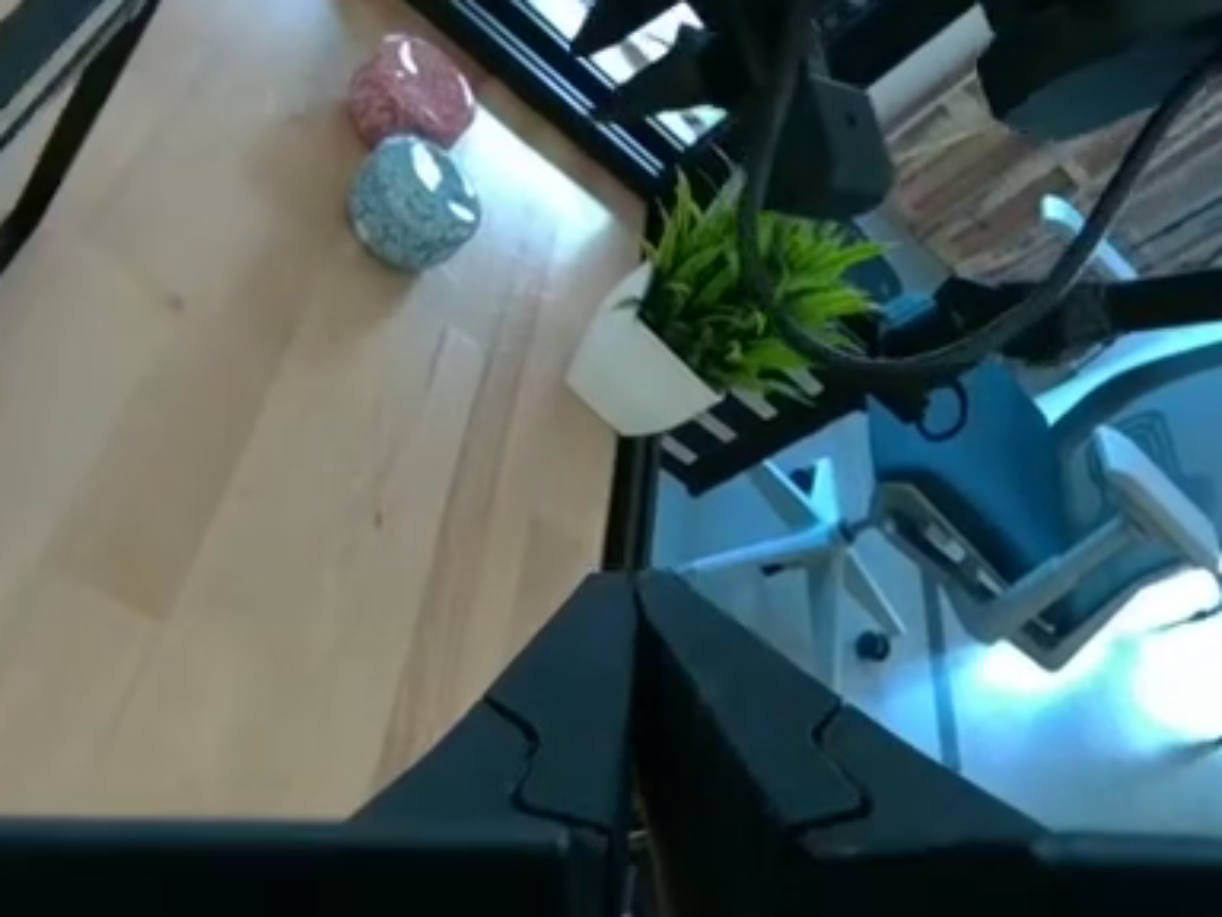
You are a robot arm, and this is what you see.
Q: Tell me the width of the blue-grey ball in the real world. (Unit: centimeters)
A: About 6.1 cm across.
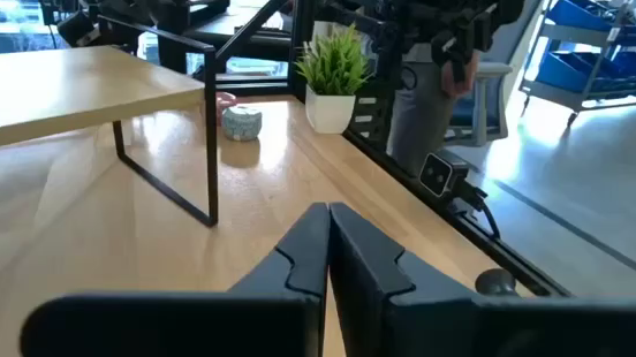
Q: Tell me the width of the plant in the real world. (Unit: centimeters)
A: About 9.6 cm across.
